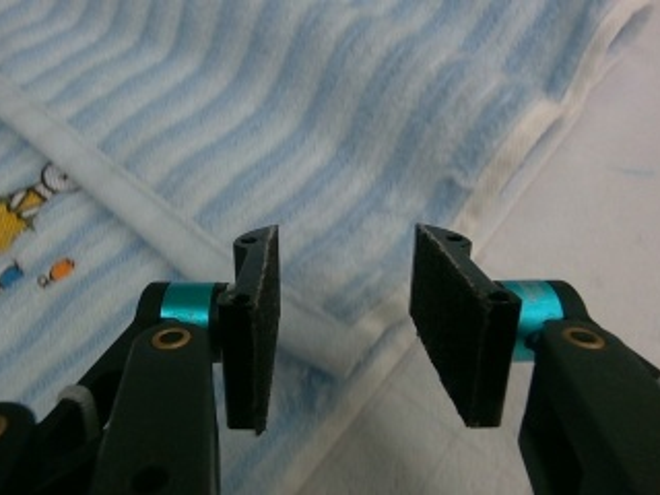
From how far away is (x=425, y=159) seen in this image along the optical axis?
16.0 cm

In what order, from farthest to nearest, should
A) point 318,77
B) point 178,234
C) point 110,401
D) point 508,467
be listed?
point 318,77, point 178,234, point 508,467, point 110,401

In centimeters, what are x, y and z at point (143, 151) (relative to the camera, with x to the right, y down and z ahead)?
(-6.9, -3.6, 16.1)

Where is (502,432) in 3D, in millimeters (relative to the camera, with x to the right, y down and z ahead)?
(43, 46, 115)

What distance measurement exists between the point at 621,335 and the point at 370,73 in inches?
4.59

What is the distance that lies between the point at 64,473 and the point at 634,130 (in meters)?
0.198

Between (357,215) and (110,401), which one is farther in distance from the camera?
(357,215)

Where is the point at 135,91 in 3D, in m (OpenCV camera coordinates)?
(-0.081, -0.064, 0.179)

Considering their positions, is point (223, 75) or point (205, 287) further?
point (223, 75)

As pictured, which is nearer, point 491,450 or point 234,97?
point 491,450

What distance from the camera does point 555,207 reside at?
0.152 meters

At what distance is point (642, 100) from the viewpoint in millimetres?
179

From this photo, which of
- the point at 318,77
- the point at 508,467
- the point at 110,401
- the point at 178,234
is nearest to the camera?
the point at 110,401

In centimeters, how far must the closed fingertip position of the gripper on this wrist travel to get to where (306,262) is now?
2.9

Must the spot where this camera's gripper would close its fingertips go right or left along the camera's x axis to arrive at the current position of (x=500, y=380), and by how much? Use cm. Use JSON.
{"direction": "right", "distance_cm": 2.6}

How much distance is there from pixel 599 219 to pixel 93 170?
17.4 cm

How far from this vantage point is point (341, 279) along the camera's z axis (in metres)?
0.138

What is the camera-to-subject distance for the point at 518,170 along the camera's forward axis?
157mm

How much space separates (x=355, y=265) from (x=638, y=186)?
100 millimetres

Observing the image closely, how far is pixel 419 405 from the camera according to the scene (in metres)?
0.119

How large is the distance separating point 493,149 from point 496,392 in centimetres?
9.7

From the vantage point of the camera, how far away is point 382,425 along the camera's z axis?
0.116 metres

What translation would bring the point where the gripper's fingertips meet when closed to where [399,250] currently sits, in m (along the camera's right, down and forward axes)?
(0.020, -0.007, 0.031)

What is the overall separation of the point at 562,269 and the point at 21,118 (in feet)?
0.681

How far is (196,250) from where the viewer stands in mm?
139

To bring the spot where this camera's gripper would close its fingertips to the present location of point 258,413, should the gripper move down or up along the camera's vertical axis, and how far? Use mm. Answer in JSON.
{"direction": "down", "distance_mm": 20}

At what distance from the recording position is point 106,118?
0.561 ft
